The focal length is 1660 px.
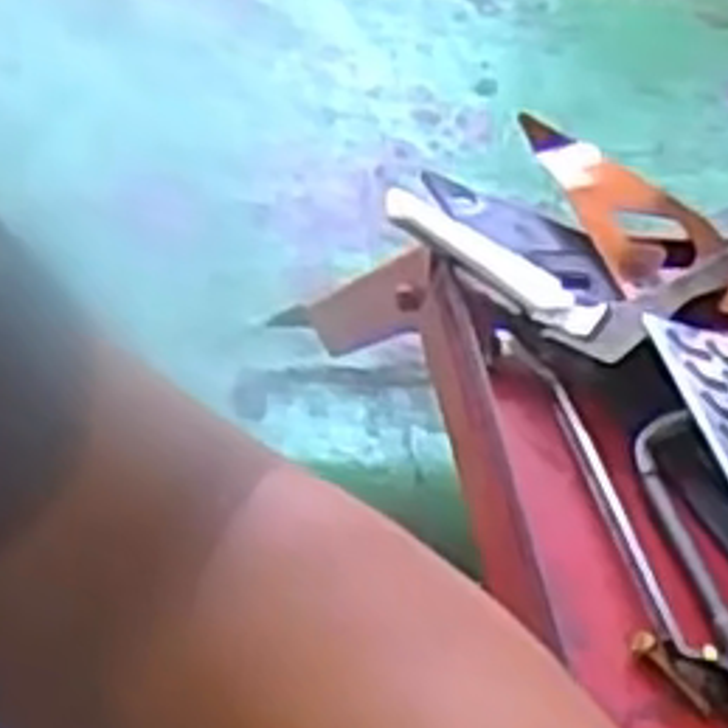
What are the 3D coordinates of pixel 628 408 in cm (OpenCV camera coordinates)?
(11.4, 2.0, 71.4)

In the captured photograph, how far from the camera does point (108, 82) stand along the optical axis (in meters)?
1.587

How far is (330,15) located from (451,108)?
183 mm

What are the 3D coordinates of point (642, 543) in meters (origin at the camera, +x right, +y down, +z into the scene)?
(0.116, 0.075, 0.688)

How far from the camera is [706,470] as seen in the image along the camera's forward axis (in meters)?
0.705

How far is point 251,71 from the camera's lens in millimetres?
1596

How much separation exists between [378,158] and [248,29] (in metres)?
0.211

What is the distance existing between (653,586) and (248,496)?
32.3cm

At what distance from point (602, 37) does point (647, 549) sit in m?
1.137

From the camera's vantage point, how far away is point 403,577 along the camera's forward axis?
0.370 m

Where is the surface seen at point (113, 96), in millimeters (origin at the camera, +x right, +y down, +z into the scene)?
(-235, -249, 1582)

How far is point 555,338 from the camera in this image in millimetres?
725

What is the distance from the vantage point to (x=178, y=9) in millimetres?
1644

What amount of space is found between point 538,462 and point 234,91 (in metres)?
0.937

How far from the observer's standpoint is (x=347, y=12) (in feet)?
5.537

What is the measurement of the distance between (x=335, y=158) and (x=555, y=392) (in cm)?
84.1

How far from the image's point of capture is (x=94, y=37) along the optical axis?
161.0 centimetres

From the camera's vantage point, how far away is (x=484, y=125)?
158.6cm
